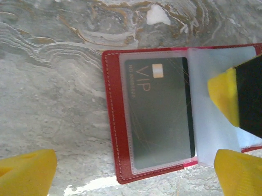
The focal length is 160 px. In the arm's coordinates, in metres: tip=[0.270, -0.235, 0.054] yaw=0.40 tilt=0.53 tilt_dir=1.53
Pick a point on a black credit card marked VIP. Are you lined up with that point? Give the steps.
Black credit card marked VIP: at (159, 118)
Going straight down, the gripper lands at: (125, 145)
Error right in the image ≈ 0.028 m
Error up in the image ≈ 0.020 m
Image right, in the arm's axes = (cos(yaw), sin(yaw)) = (cos(0.40), sin(0.40)) = (0.921, 0.389)
Image up, in the arm's axes = (-sin(yaw), cos(yaw)) = (-0.389, 0.921)
Move = error right × image right + error up × image up = 0.028 × (0.921, 0.389) + 0.020 × (-0.389, 0.921) = (0.018, 0.029) m
Target = tip + move = (0.270, -0.235) + (0.018, 0.029) = (0.288, -0.206) m
Distance to move = √(0.018² + 0.029²) = 0.034 m
Lined up (within 0.02 m)? 0.034 ≥ 0.02, so no
